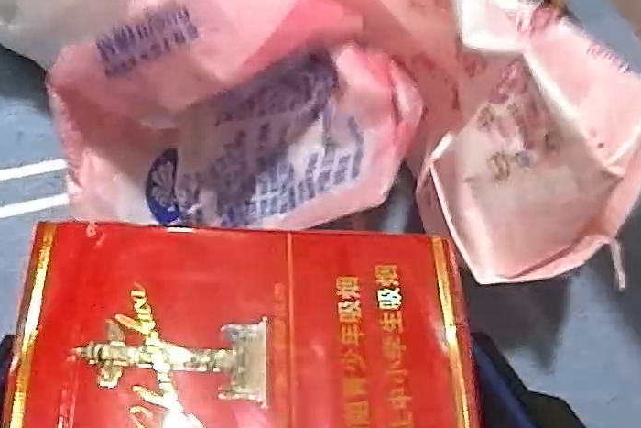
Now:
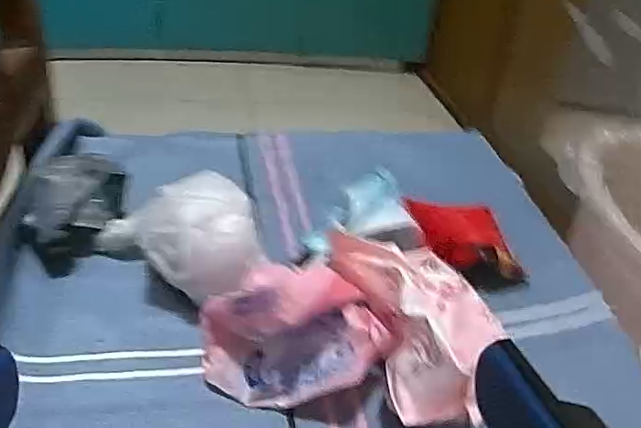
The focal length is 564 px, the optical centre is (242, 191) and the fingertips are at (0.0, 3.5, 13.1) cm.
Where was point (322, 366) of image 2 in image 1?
[300, 171]
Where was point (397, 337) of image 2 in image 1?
[443, 107]
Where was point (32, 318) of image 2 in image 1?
out of view
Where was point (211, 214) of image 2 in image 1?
out of view
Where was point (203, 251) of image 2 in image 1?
out of view
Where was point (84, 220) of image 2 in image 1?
out of view
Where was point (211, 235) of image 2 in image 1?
out of view
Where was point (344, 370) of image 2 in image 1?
[346, 178]
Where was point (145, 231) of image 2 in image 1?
out of view
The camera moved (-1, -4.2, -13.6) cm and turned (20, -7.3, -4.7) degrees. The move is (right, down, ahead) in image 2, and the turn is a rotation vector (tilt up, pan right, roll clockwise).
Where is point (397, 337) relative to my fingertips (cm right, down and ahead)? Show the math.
Same point in image 1: (443, 107)
Lens distortion: small
Without the rotation = (443, 107) rotated by (-20, 7.3, 4.7) degrees = (531, 328)
Disparity in x = 531 − 397 = 134 px
Pixels from centre = 531 − 242 = 289 px
Depth = (focal length × move right − pixels from centre × move ahead) ÷ disparity = (564 × (-1) − 289 × (-13.6)) ÷ 134 = (-564 − (-3930.4)) ÷ 134 = 3366.4 ÷ 134 = 25.1 cm
Right of the camera ≈ 7.3 cm
Down from the camera ≈ 6.9 cm
Offset = (right, down, depth) − fingertips = (7.3, 6.9, 25.1) − (0.0, 3.5, 13.1) = (7.3, 3.4, 12.0) cm
Between the fingers? no
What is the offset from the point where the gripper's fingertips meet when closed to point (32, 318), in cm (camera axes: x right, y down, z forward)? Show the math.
Same point in image 1: out of view, so can't triangulate
Depth ≈ 30.2 cm
Right of the camera ≈ -12.0 cm
Down from the camera ≈ 7.3 cm
Offset = (right, down, depth) − fingertips = (-12.0, 7.3, 30.2) − (0.0, 3.5, 13.1) = (-12.0, 3.8, 17.1) cm
Between the fingers? no
